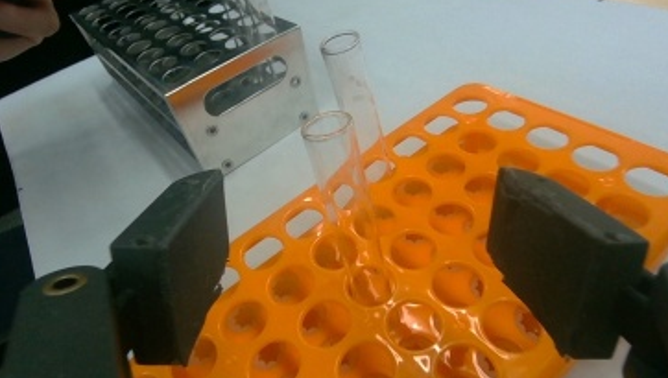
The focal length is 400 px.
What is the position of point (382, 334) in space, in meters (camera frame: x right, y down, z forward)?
(0.017, 0.051, 0.138)

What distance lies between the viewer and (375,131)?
0.18m

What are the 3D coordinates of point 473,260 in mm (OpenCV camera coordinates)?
(53, 27, 151)

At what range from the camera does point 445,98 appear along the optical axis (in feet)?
0.74

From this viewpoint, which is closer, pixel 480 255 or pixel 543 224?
pixel 543 224

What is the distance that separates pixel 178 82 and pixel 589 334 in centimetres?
24.1

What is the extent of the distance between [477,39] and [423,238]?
0.26m

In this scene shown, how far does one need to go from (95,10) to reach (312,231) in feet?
1.16

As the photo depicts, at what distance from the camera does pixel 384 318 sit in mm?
142

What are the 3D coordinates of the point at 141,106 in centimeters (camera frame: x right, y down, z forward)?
(-17.0, -7.3, 35.3)

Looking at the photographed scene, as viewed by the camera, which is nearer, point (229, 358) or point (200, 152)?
point (229, 358)

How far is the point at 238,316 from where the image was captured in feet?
0.51

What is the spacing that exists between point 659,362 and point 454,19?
1.265 feet

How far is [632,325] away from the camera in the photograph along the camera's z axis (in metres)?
0.07

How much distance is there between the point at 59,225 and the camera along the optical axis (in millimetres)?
285

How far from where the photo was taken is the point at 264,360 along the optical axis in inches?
5.59

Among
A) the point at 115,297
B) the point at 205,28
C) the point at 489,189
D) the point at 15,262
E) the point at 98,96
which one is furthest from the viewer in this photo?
the point at 98,96

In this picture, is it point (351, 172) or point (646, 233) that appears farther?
point (646, 233)

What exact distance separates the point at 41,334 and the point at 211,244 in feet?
0.13

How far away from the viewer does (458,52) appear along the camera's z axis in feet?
1.14

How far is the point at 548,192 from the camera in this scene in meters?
0.09

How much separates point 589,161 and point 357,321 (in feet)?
0.43

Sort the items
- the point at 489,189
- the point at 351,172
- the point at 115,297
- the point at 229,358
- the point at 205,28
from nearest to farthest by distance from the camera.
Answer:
the point at 115,297, the point at 351,172, the point at 229,358, the point at 489,189, the point at 205,28
